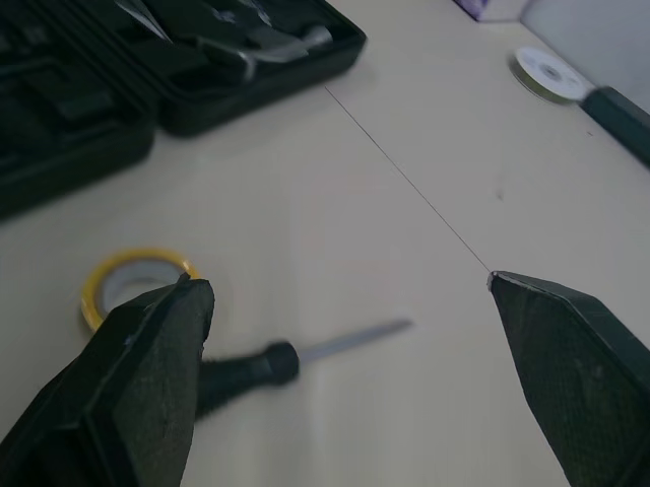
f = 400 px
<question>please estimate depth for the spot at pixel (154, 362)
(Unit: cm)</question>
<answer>6.5 cm</answer>
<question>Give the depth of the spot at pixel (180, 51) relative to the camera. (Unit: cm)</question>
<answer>25.6 cm</answer>
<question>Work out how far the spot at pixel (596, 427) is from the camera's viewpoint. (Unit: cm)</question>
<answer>6.3 cm</answer>
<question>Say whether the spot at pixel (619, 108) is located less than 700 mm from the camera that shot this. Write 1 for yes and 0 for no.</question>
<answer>1</answer>
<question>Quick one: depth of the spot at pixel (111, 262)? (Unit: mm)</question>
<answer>177 mm</answer>
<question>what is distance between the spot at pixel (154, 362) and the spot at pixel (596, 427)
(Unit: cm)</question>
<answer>7.1 cm</answer>
